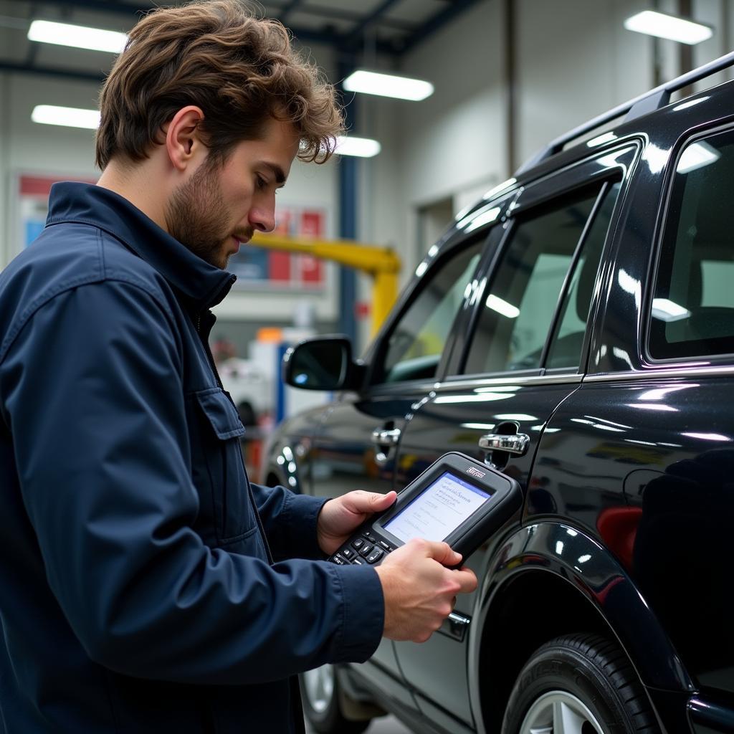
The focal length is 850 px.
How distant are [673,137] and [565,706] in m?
1.06

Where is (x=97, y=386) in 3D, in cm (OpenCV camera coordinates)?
(-28, 2, 90)

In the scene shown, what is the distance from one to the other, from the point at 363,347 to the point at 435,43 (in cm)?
470

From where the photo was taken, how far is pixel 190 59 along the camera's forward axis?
3.68ft

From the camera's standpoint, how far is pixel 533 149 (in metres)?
10.0

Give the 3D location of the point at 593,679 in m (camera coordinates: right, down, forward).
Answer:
(0.38, 0.52, 1.43)

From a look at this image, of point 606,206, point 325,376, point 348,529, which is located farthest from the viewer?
point 325,376

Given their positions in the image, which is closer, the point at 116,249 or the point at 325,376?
the point at 116,249

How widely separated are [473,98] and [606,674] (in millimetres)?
10839

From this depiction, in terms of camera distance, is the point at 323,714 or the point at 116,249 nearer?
the point at 116,249

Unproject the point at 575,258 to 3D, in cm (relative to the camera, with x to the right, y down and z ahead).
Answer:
(46, -24, 186)

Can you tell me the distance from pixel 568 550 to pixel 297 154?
81cm

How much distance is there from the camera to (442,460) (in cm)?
152

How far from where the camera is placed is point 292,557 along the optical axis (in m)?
1.55

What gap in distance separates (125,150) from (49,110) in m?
10.5

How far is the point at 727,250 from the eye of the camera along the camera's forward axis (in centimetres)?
158

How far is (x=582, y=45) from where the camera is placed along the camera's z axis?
926cm

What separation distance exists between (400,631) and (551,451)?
2.01 feet

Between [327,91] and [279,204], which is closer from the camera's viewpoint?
[327,91]

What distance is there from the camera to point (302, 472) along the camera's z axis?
9.96 ft

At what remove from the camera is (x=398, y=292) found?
1197 cm

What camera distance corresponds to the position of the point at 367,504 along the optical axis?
56.6 inches

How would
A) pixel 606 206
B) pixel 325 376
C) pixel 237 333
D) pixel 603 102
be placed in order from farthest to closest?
pixel 237 333, pixel 603 102, pixel 325 376, pixel 606 206
